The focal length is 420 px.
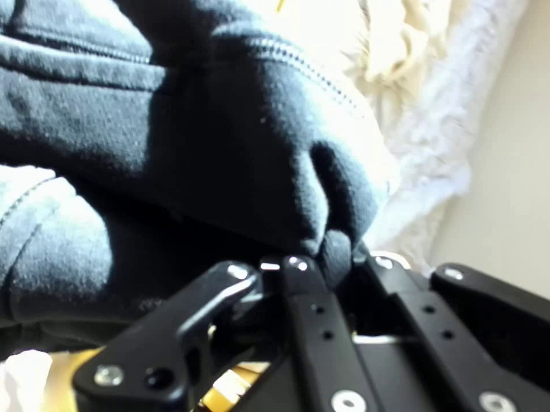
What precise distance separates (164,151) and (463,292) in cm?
10.7

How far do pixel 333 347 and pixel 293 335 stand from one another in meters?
0.01

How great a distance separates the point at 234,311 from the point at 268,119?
0.06 meters

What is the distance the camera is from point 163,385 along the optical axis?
3.35 inches

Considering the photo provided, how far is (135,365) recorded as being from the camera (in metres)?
0.08

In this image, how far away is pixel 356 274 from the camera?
0.457ft

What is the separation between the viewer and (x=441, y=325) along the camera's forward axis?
9.5 centimetres

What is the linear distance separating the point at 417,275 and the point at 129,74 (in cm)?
12.0

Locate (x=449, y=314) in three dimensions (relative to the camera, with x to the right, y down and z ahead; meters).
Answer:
(0.040, 0.025, 0.099)

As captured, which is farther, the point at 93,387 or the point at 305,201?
the point at 305,201

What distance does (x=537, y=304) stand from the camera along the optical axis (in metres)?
0.11

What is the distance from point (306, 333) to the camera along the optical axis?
90 millimetres

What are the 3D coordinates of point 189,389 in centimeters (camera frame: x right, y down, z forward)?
(-1.9, 4.0, 9.0)

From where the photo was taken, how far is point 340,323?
9.4cm

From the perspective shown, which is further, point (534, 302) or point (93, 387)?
point (534, 302)

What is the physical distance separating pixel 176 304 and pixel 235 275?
0.064 ft

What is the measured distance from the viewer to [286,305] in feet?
0.34

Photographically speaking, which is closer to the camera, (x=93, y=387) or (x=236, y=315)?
(x=93, y=387)

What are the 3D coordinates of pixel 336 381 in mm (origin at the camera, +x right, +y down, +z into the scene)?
(10, 30, 73)

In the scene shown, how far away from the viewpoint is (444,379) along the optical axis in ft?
0.26

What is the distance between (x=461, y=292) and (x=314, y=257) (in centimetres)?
4.2
